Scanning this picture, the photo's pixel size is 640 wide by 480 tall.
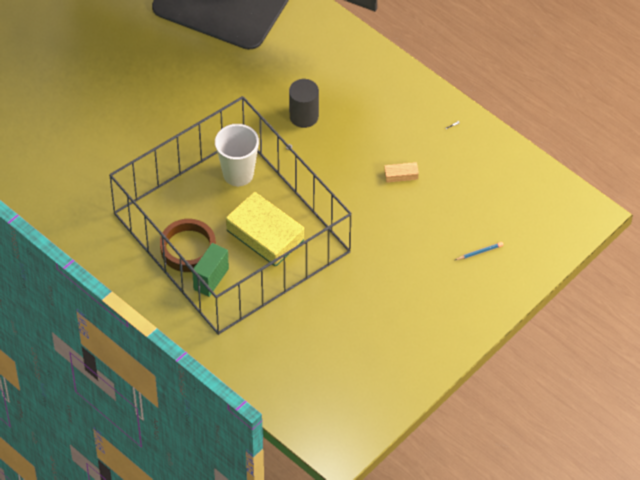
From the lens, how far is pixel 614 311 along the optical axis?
4.981 meters

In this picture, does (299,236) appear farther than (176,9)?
No

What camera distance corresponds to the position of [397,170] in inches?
169.56

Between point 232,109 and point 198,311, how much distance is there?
1.407 ft

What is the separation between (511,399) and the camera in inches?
191.53

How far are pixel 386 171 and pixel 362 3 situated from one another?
30.1 centimetres

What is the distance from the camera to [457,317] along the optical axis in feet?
13.643

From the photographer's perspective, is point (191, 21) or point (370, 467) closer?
point (370, 467)

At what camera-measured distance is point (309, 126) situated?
4.379 m

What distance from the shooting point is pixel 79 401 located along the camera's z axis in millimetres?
3957

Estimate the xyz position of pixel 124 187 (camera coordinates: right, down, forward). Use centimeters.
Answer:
(-33.7, -9.1, 430.6)

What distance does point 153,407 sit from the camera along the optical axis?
12.243ft

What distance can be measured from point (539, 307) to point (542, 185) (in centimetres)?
24.2

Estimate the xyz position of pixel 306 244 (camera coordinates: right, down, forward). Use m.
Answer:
(-0.022, 0.007, 4.112)

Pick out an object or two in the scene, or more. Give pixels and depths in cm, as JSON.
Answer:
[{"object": "box", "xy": [211, 268], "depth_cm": 414.1}]

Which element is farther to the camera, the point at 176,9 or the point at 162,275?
the point at 176,9

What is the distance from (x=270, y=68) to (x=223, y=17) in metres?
0.139

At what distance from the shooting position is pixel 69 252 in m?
4.230
